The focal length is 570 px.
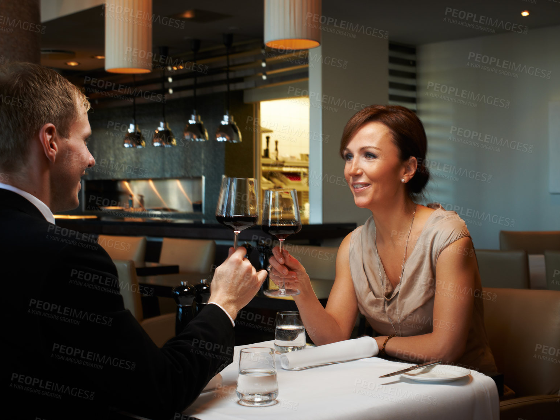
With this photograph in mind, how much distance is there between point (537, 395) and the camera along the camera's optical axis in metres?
1.79

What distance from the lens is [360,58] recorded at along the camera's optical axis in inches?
233

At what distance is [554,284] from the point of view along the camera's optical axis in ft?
11.0

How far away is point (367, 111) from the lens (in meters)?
2.00

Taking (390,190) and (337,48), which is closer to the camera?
(390,190)

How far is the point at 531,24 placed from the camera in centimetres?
591

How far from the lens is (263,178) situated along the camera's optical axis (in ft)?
25.5

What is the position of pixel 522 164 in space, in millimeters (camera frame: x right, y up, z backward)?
(2627, 488, -6202)

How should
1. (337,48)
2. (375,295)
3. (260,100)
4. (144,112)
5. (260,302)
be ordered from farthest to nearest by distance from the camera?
(144,112) > (260,100) > (337,48) > (260,302) > (375,295)

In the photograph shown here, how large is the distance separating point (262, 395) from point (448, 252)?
2.89 ft

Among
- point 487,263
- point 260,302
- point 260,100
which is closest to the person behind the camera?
point 260,302

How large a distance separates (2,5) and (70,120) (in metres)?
1.66

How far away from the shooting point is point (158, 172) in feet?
27.6

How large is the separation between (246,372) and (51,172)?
56cm

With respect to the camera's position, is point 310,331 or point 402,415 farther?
point 310,331

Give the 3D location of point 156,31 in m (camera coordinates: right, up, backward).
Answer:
(-1.36, 1.96, -6.24)

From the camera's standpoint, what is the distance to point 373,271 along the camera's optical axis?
198cm

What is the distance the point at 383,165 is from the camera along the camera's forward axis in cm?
192

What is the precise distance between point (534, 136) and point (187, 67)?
4122 mm

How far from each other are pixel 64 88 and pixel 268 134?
6.83 metres

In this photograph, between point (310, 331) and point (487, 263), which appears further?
point (487, 263)

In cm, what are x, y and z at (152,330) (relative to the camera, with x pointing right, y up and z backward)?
(-72, -69, -322)

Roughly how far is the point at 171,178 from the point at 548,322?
22.8 feet
